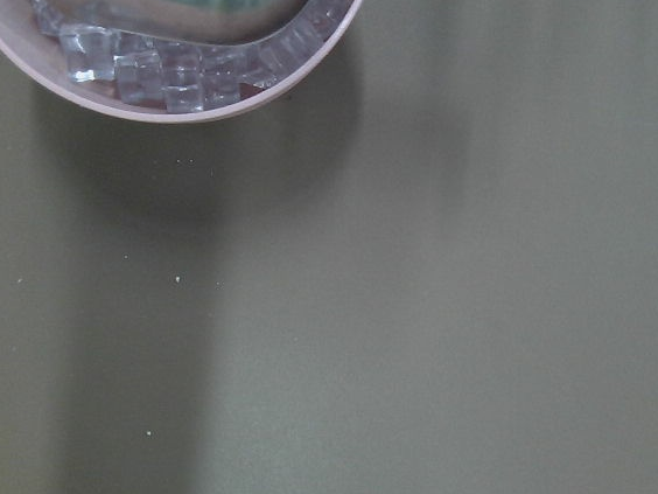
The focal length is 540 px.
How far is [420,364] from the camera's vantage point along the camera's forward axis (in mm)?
346

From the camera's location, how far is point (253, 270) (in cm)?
34.1

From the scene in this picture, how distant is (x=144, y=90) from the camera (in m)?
0.286

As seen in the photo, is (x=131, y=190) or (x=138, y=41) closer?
(x=138, y=41)

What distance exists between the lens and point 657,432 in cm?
35.3

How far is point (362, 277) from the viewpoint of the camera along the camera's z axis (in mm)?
344

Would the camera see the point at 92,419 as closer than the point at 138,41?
No

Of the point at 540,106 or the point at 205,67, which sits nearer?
the point at 205,67

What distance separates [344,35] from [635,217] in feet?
0.726

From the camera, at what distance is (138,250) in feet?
1.107

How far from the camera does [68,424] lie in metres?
0.338

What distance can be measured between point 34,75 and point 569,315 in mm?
330

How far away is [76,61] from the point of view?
27.3 centimetres

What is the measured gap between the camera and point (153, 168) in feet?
1.105

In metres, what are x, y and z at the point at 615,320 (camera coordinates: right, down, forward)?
(0.186, 0.048, 0.350)

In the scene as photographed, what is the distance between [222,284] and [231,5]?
0.544 feet

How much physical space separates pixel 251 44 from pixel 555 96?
0.660 ft

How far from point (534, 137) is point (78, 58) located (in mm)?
271

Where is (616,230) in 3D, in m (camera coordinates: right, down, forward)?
(0.186, -0.011, 0.350)

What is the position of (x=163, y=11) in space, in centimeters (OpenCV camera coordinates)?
(-7.8, -11.1, 25.2)

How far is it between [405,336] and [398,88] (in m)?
0.159
